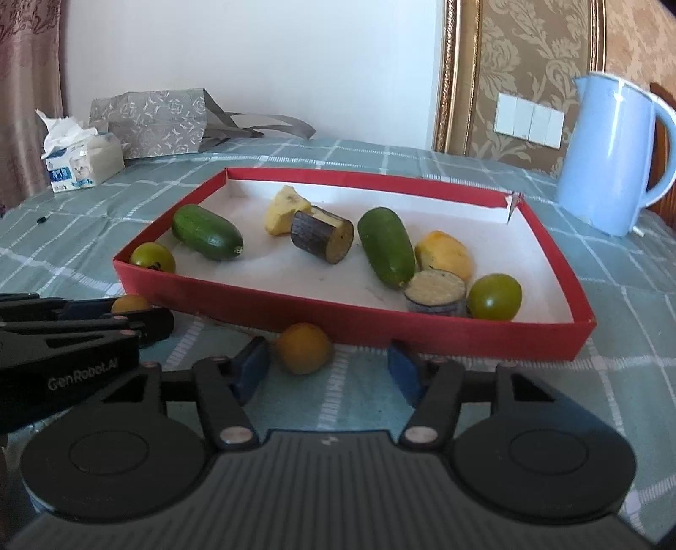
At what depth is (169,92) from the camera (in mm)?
432

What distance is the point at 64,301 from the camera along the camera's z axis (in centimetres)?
12.7

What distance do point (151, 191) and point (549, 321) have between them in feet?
1.494

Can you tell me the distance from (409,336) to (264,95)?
74.3 centimetres

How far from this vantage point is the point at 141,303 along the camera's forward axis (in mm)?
162

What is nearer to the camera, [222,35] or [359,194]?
[359,194]

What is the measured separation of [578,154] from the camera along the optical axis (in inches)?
13.14

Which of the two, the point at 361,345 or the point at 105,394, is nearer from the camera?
the point at 105,394

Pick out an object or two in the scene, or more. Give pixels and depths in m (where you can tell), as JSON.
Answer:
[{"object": "red box", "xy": [354, 326], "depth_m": 0.159}, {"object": "blue kettle", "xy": [608, 157]}]

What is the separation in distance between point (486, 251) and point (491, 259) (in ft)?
0.037

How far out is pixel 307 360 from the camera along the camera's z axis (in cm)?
14.5

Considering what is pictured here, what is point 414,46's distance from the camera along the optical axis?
57.2 centimetres

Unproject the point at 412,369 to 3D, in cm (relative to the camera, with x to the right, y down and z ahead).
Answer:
(2.9, 3.5, 10.2)

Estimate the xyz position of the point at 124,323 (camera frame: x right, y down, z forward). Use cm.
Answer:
(-9.3, 2.5, 12.1)

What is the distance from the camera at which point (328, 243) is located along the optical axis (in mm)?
213

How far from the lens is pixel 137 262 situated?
7.18 inches

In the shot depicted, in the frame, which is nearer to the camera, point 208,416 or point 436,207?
point 208,416

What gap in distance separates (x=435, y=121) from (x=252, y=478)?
2.233 ft
